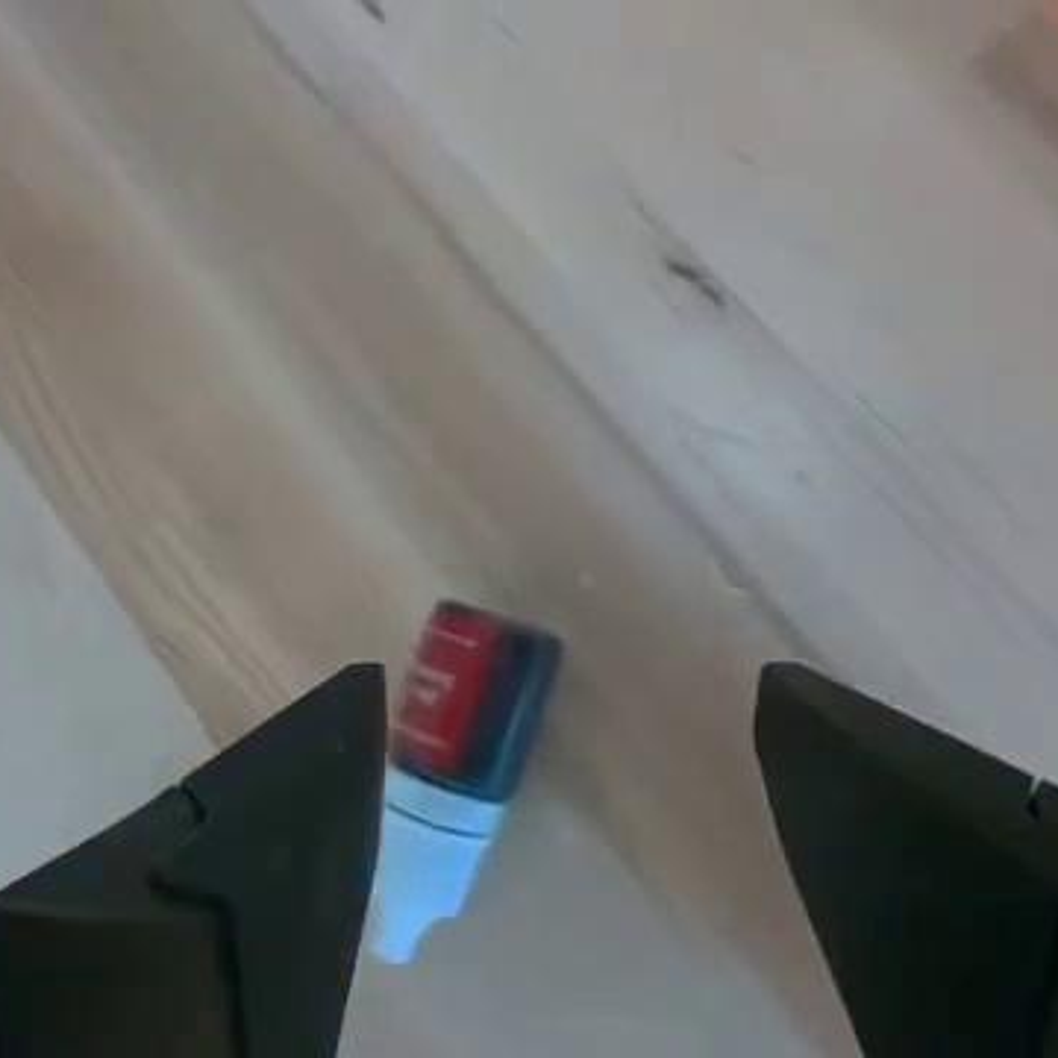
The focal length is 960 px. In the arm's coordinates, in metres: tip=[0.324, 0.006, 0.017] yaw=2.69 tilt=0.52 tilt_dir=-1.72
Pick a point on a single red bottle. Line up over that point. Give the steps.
Single red bottle: pixel (459, 724)
Where the gripper would land: (589, 691)
Offset right in the picture ≈ -0.016 m
Offset up in the picture ≈ -0.003 m
Picture right, in the arm's axes = (cos(yaw), sin(yaw)) = (cos(2.69), sin(2.69)) = (-0.900, 0.436)
Picture up, in the arm's axes = (-sin(yaw), cos(yaw)) = (-0.436, -0.900)
Move = offset right · picture right + offset up · picture up = -0.016 · (-0.900, 0.436) + (-0.003) · (-0.436, -0.900) = (0.016, -0.004) m
New position = tip + move = (0.324, 0.006) + (0.016, -0.004) = (0.340, 0.002) m
Distance to move = √(0.016² + (-0.004)²) = 0.016 m
Lined up before the move (within 0.02 m)? 0.016 < 0.02, so yes
